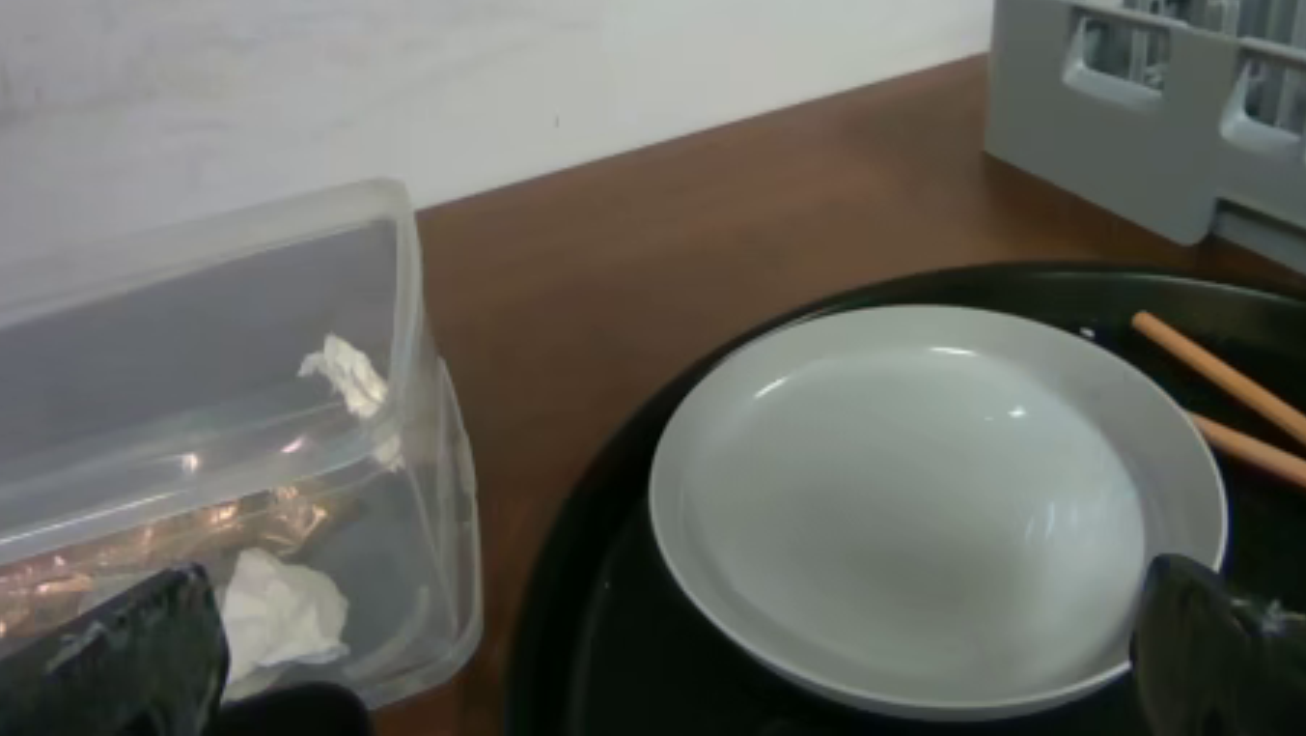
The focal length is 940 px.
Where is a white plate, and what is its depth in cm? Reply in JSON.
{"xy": [930, 470], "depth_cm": 34.6}
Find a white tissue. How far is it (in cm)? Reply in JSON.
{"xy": [282, 607], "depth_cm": 28.7}
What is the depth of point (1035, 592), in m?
0.294
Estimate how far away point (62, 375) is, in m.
0.396
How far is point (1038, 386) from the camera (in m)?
0.367
